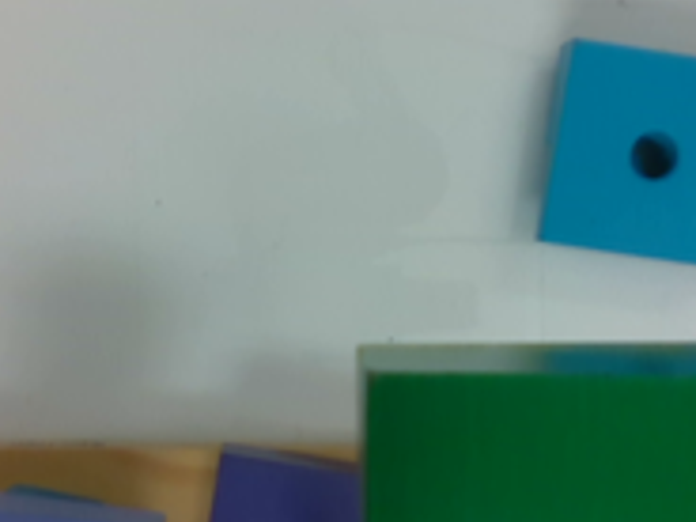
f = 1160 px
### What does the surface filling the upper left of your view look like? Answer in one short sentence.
It is a plain, whitish surface with a few faint smudges and specks.

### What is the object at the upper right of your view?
a blue block with a hole

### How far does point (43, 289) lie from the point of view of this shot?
Approx. 40.8 cm.

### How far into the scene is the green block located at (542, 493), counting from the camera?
Approx. 10.7 cm.

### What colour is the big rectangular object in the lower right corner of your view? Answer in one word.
Green

